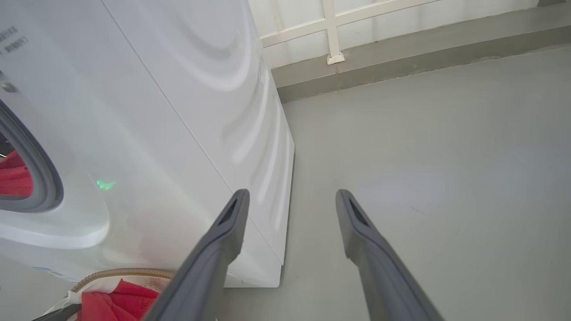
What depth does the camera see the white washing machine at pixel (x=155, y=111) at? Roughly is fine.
180 mm.
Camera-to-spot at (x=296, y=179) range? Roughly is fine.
646 mm.
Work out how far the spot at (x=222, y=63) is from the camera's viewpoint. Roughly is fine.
305 mm.
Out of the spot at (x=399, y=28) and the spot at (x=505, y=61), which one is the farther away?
The spot at (x=399, y=28).
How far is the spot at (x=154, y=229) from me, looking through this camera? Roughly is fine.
281 mm.
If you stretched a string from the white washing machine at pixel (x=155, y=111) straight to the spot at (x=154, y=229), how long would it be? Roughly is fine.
170 mm.
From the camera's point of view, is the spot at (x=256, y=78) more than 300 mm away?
Yep.
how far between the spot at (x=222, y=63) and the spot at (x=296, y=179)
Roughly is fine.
398 mm.
